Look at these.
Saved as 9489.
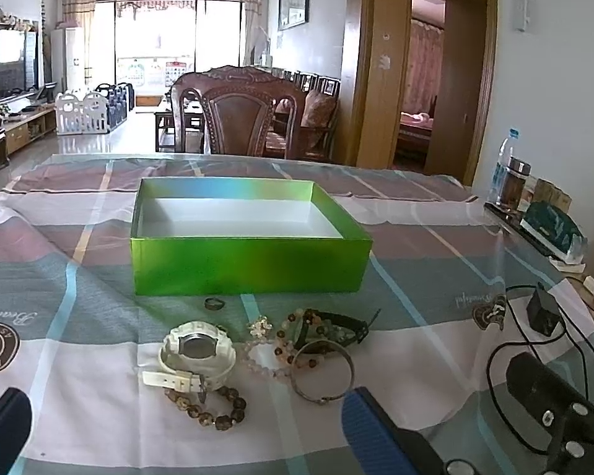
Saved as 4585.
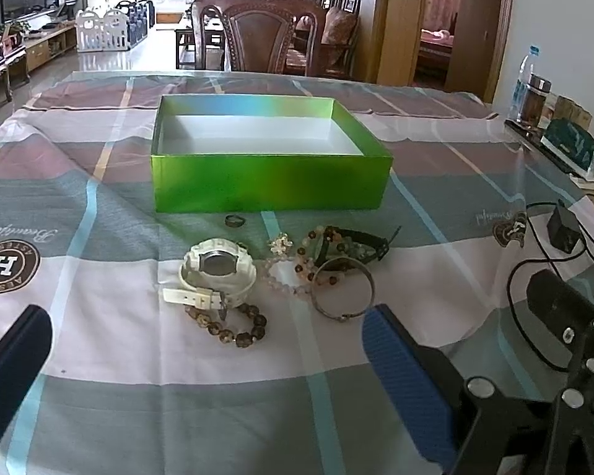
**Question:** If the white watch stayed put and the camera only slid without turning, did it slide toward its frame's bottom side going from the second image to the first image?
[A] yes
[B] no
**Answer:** B

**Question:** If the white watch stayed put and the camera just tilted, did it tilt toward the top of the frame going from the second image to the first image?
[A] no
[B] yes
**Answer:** B

